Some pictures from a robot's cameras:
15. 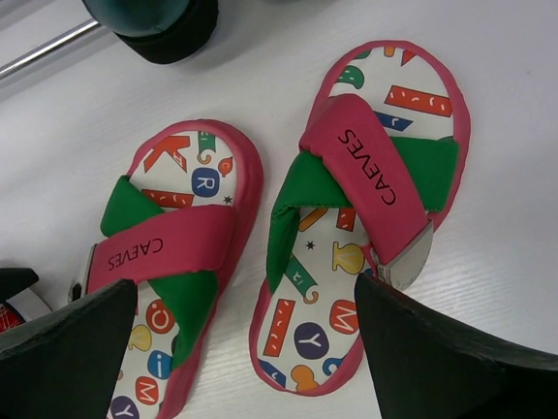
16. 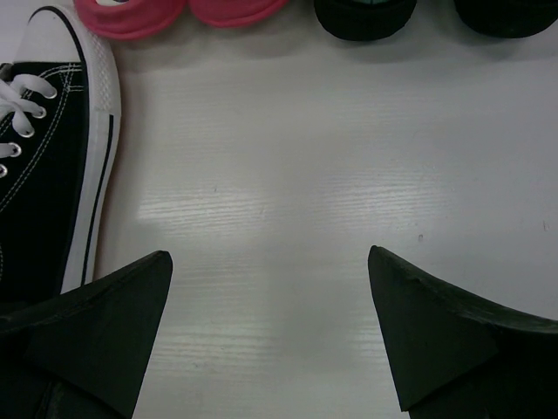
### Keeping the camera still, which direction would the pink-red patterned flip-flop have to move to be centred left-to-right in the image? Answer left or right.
Right.

